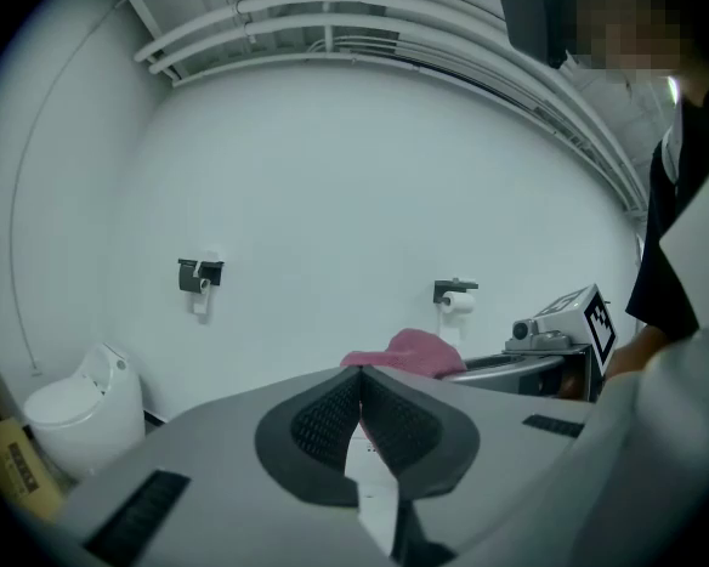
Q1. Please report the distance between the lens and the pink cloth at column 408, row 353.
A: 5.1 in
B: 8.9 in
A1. A

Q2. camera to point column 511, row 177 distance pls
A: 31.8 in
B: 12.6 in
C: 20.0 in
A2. A

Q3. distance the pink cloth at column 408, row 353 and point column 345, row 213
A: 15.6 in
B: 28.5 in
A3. B

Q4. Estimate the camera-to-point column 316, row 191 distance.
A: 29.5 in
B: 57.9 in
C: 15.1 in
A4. A

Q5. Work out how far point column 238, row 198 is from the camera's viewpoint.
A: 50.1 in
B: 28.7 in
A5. B

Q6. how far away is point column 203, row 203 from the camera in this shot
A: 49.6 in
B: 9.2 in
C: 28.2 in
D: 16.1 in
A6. C

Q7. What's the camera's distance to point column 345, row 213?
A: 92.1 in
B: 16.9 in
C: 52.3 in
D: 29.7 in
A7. D

